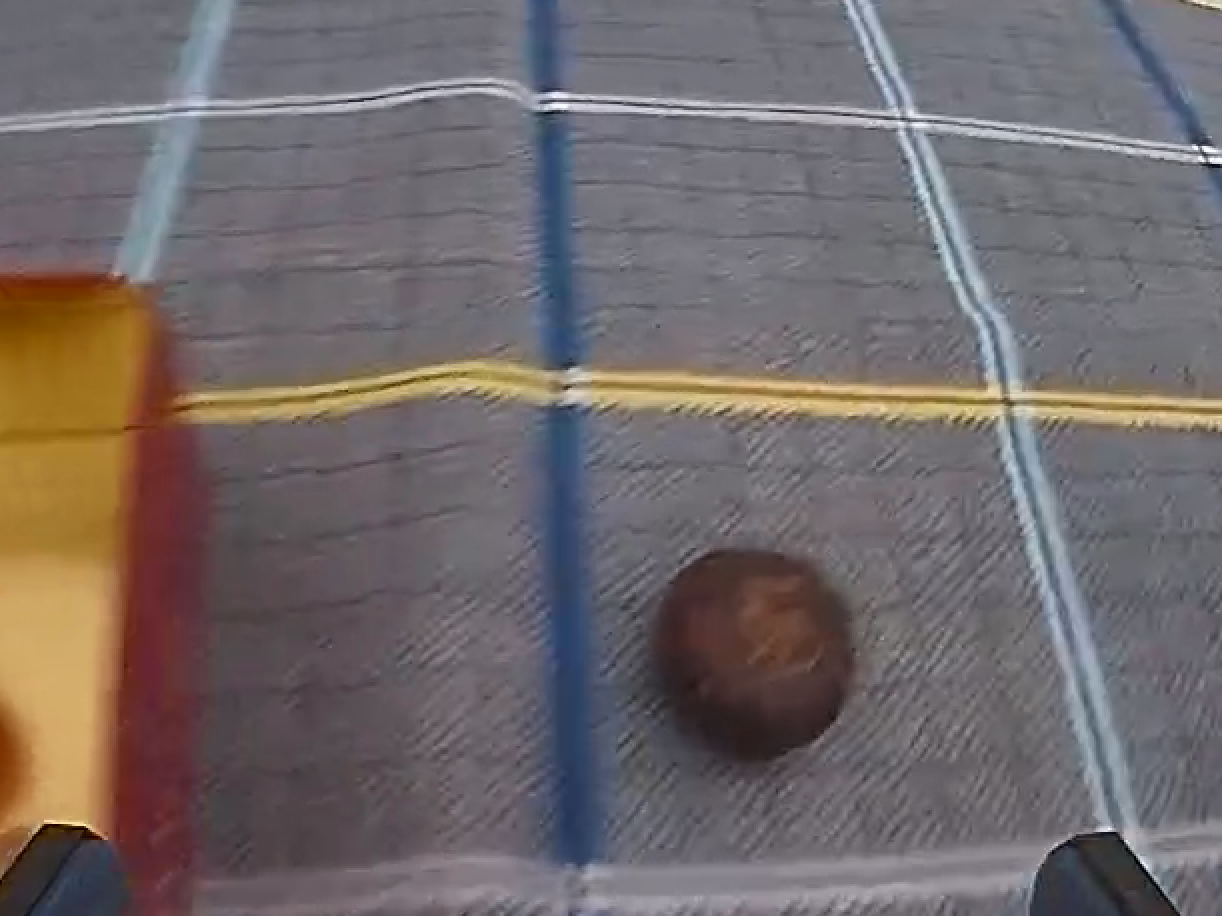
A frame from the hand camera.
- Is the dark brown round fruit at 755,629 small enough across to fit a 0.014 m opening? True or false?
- False.
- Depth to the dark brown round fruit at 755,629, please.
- Approx. 0.209 m.
